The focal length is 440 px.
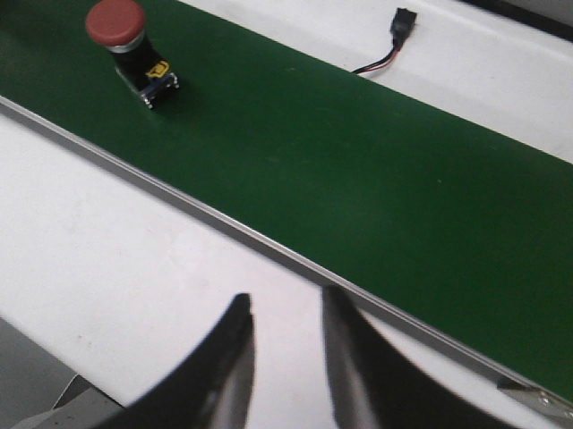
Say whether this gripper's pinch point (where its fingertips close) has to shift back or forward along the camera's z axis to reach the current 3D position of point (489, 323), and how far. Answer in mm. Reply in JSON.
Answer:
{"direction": "forward", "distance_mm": 158}

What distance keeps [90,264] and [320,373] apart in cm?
20.9

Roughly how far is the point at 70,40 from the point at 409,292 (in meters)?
0.333

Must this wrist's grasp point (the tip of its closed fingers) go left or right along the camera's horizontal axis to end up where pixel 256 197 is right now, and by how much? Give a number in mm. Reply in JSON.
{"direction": "left", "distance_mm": 22}

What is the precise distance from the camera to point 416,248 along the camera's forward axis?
0.961 feet

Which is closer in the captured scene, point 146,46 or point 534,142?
point 146,46

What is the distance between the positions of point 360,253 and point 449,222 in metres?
0.064

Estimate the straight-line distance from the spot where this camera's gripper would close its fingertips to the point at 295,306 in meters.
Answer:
0.242

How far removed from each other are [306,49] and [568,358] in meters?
0.332

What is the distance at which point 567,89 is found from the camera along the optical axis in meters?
0.402

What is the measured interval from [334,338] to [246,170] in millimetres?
226

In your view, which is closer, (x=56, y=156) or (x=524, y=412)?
(x=524, y=412)

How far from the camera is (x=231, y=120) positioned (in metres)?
0.334

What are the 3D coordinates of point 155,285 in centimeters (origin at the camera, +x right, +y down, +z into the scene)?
(-10.6, 6.7, 36.4)

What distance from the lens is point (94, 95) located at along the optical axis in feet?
1.141

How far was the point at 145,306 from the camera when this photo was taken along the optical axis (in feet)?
1.175

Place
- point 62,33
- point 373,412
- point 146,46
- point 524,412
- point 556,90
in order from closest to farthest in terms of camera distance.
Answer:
1. point 373,412
2. point 146,46
3. point 524,412
4. point 62,33
5. point 556,90

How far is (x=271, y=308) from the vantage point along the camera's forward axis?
0.353m

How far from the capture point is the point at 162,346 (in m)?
0.347

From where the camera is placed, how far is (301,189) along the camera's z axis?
31.1 centimetres

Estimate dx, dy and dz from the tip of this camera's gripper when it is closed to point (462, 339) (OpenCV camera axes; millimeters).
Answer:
(106, 51, 156)

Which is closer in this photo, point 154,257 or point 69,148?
point 154,257

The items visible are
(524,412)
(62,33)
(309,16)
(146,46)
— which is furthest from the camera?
(309,16)

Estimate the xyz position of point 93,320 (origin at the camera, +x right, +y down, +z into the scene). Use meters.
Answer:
(-0.153, 0.093, 0.356)

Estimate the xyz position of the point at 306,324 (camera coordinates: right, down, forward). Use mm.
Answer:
(18, 95, 347)

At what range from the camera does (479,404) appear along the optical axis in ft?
1.055

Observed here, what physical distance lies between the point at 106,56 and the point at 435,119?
26.4 centimetres
